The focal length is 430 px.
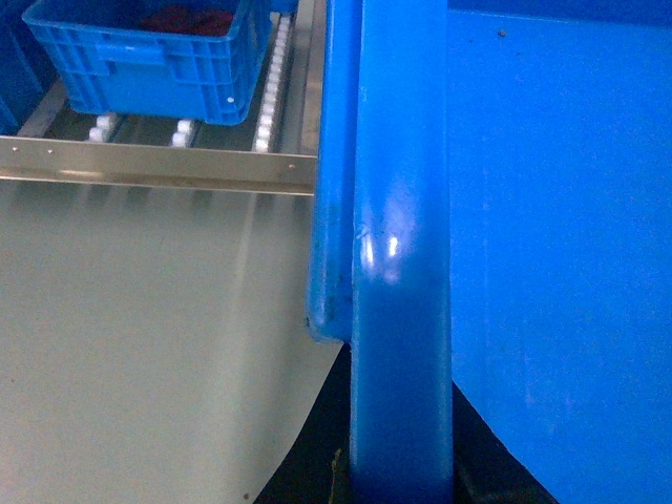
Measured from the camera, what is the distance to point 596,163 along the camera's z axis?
249 millimetres

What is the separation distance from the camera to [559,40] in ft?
0.899

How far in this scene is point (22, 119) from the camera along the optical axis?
78.8cm

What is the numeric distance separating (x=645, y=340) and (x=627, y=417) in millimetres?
44

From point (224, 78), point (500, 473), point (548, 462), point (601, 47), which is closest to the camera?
point (500, 473)

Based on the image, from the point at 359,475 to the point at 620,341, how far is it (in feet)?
0.718

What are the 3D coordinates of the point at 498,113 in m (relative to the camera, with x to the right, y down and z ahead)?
(0.091, -0.089, 0.254)

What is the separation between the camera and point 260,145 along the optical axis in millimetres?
782

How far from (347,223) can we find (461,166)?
185 mm

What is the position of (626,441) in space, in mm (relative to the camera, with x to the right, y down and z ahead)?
(141, 91, 212)

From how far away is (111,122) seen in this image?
812 millimetres

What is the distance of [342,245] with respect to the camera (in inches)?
3.28

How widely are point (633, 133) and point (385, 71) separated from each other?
0.850 feet

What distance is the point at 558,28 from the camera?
0.279 metres

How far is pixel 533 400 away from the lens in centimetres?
21.2

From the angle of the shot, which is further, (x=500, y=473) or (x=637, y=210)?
(x=637, y=210)

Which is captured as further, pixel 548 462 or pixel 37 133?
pixel 37 133
